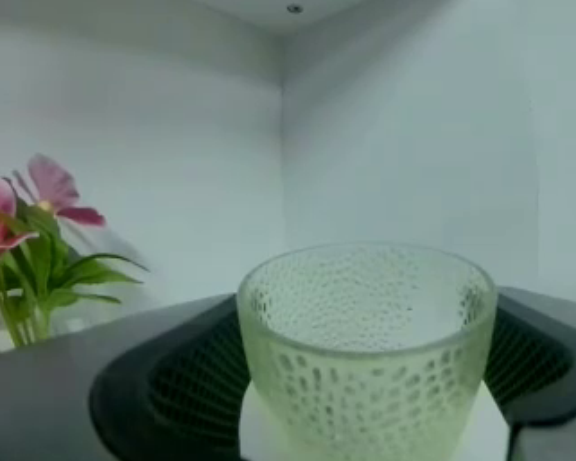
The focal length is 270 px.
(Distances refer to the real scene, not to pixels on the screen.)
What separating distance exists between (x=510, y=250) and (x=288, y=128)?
0.238 meters

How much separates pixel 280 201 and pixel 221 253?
0.274ft

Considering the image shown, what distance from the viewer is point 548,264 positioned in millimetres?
404

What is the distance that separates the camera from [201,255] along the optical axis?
0.799 feet

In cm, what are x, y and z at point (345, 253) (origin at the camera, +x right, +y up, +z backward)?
(2.7, -1.2, -12.9)

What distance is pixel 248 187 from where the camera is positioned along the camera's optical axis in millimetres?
268

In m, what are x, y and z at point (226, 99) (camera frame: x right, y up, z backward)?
(-0.061, 0.118, -0.236)

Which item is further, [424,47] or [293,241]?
[293,241]

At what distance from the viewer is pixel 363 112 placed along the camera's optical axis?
0.211 metres

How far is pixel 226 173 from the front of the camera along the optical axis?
250mm

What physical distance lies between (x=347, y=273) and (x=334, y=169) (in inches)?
5.48

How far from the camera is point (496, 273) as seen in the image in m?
0.162

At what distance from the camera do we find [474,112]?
147mm

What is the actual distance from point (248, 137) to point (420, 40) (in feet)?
0.597

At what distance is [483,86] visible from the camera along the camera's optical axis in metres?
0.138

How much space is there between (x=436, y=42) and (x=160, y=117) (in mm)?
227

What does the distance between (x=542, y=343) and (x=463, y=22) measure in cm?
21.1

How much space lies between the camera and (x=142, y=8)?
0.167 m

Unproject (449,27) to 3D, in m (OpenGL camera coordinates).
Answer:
(0.116, 0.150, -0.140)

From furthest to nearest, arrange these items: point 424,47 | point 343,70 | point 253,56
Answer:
point 253,56, point 343,70, point 424,47

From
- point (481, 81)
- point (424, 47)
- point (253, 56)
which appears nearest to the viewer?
point (481, 81)

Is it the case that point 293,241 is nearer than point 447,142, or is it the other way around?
point 447,142

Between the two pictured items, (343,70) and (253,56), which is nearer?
(343,70)
